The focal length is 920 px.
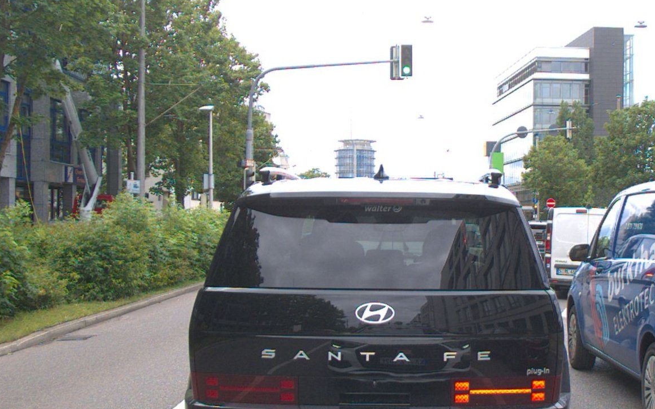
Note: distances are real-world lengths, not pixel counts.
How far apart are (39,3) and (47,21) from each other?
164cm

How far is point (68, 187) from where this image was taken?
152 ft

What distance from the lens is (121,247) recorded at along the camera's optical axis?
17.0m

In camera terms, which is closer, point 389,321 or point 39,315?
point 389,321

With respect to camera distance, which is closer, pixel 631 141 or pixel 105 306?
pixel 105 306

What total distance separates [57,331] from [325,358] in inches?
411

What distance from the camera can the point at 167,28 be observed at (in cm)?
4485

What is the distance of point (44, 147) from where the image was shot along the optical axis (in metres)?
42.5

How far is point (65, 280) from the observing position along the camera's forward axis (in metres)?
16.2

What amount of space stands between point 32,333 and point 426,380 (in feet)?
33.3

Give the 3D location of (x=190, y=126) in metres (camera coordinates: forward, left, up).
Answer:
(49.83, 7.25, 3.95)

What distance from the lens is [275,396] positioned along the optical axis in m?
3.81

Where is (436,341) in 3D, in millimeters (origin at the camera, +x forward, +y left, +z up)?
(3745, -447, -538)

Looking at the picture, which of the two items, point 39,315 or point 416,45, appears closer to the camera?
point 39,315

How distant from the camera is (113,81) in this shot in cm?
4517

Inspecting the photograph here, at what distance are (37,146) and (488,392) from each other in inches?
1616

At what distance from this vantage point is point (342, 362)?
379cm

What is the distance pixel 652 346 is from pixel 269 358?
397 cm

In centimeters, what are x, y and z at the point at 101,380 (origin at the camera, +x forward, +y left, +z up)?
(934, 224, -167)

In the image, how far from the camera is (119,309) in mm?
16403

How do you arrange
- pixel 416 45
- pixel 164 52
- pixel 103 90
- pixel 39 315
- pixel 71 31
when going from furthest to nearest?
pixel 164 52, pixel 103 90, pixel 71 31, pixel 416 45, pixel 39 315

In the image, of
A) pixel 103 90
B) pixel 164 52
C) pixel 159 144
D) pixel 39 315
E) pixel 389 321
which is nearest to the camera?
pixel 389 321

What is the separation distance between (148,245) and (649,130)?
52.2m
